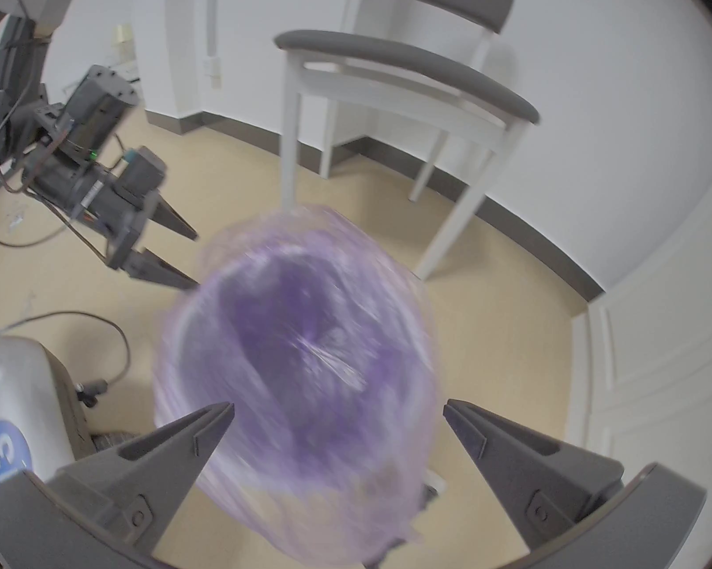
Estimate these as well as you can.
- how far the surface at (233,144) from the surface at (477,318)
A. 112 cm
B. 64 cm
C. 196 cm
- A
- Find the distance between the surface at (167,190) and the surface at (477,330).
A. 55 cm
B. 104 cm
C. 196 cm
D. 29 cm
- B
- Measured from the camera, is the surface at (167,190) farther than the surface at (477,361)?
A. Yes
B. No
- A
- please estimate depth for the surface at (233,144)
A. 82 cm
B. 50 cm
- A
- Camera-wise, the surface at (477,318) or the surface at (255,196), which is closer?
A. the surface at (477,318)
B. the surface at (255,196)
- A
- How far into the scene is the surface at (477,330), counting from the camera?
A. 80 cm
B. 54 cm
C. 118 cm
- B
